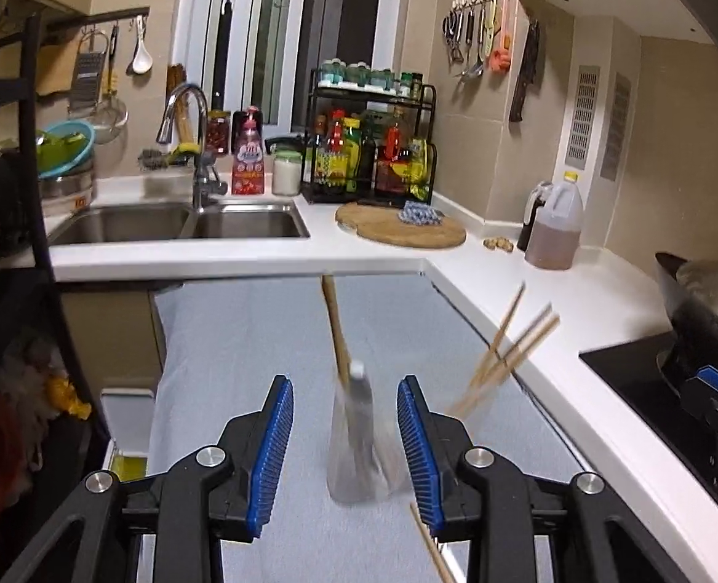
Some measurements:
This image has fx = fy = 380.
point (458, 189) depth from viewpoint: 42.1 inches
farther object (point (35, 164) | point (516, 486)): point (35, 164)
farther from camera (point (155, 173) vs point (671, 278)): point (155, 173)
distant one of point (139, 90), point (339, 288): point (139, 90)
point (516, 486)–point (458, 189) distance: 43.0 inches
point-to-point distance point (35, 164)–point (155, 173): 24.9 inches
